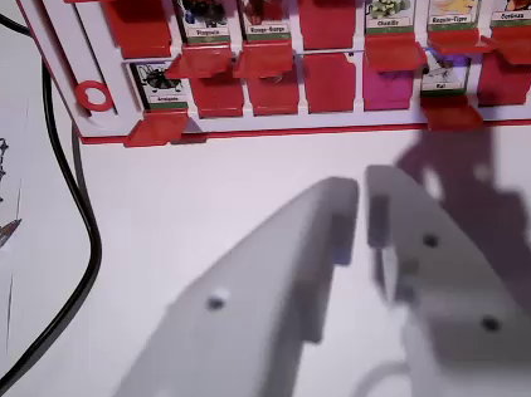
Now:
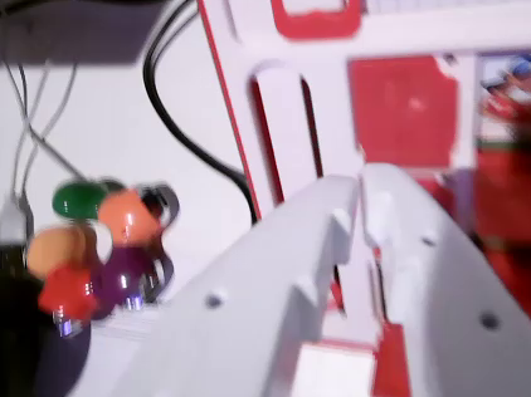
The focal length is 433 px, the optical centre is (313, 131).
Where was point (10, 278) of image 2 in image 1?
out of view
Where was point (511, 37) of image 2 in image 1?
out of view
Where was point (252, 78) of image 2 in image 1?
out of view
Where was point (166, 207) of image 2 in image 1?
out of view
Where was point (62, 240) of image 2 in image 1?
out of view
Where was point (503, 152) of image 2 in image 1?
out of view
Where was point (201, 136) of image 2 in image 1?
[1, 6]
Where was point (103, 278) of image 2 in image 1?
out of view
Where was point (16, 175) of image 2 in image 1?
out of view
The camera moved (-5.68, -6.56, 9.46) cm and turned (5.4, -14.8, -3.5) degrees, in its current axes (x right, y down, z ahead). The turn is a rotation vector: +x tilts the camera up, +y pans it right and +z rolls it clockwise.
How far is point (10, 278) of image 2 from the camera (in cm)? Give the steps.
Same point in image 1: out of view, so can't triangulate
Depth by eye ≈ 23.0 cm
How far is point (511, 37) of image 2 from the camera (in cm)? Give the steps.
Same point in image 1: out of view, so can't triangulate
Depth by eye ≈ 10.5 cm
